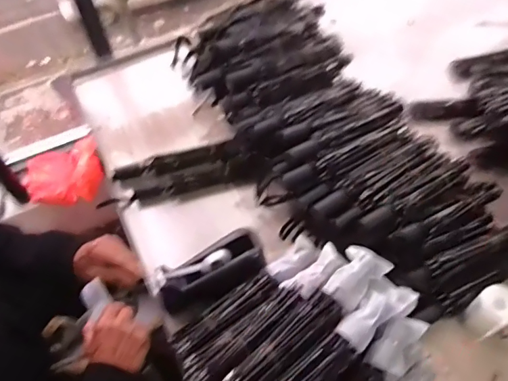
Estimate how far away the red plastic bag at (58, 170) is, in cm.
144.9
